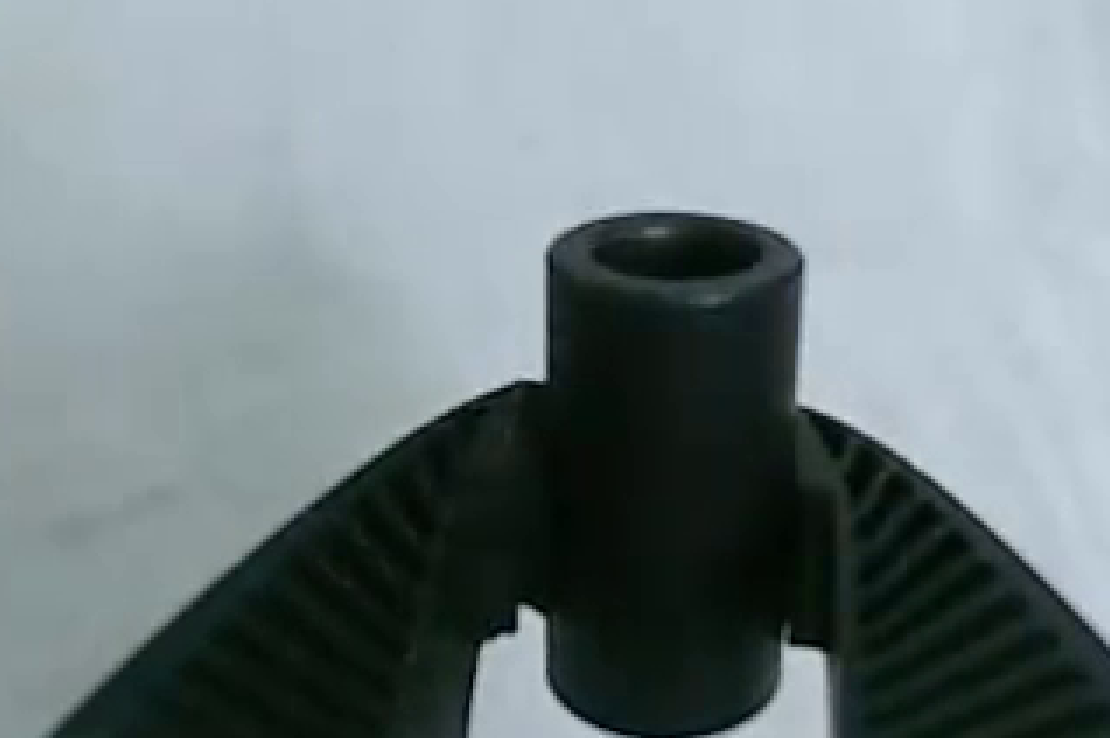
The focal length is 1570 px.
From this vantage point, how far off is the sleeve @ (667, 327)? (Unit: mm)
I'd say 120 mm.
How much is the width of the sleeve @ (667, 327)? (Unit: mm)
Looks like 21 mm.
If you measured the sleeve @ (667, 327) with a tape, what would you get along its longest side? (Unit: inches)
I'd guess 1.7 in.
